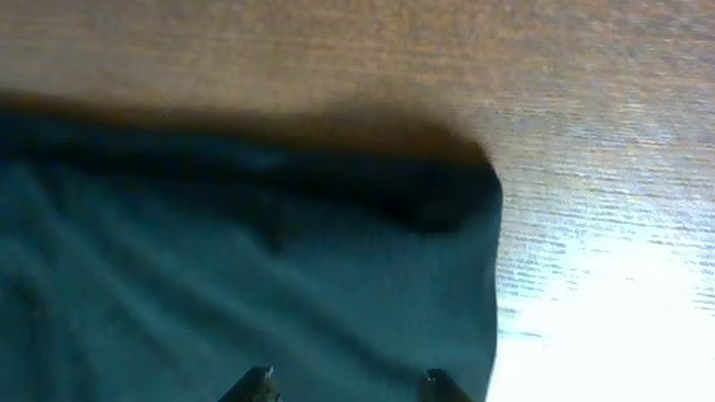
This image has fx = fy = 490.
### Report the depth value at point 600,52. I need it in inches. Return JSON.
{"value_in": 5.6}

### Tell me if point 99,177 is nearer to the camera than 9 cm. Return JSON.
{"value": false}

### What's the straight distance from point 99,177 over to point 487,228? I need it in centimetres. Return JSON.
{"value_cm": 13.3}

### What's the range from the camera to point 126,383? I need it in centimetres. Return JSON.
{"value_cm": 19.8}

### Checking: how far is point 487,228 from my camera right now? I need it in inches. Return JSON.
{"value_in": 6.1}

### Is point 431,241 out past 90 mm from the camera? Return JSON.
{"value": true}

